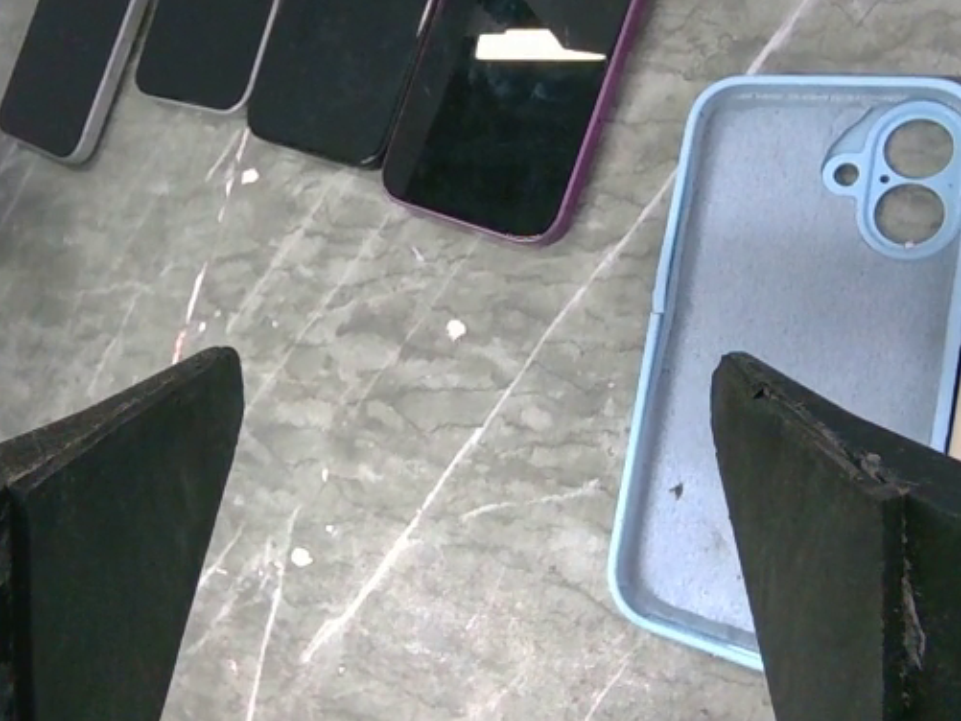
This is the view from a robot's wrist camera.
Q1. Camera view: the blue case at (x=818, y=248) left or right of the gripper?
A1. right

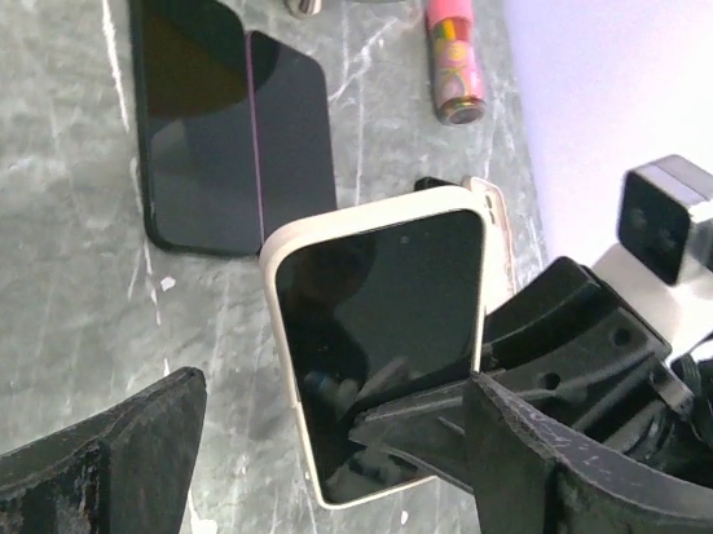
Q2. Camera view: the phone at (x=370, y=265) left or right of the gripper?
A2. right

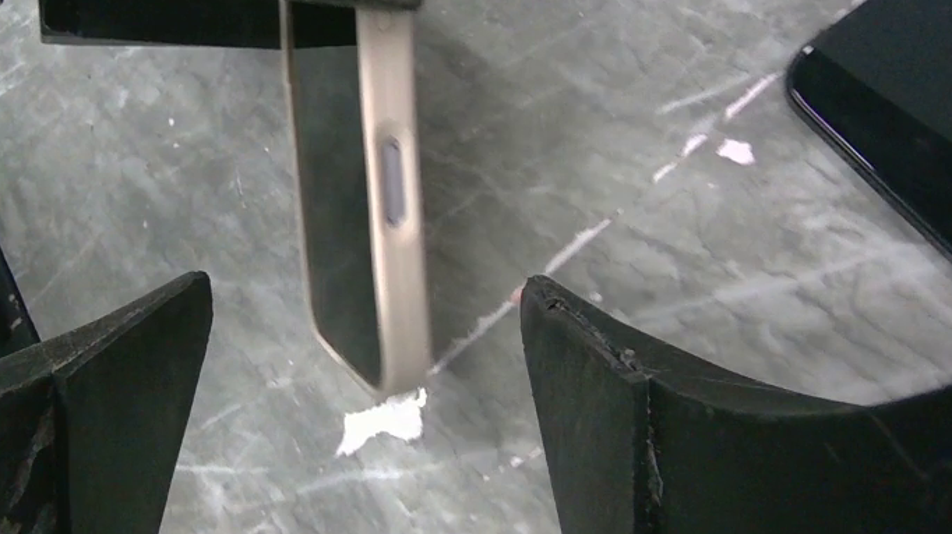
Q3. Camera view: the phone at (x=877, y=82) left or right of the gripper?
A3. right

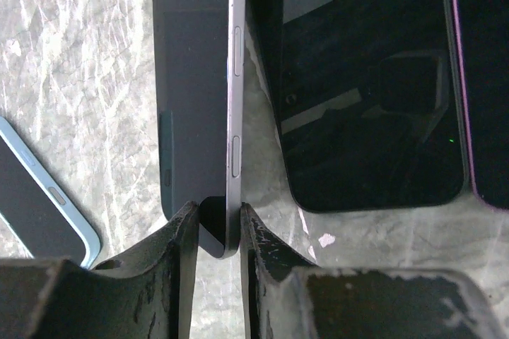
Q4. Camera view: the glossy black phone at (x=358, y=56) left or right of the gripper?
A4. right

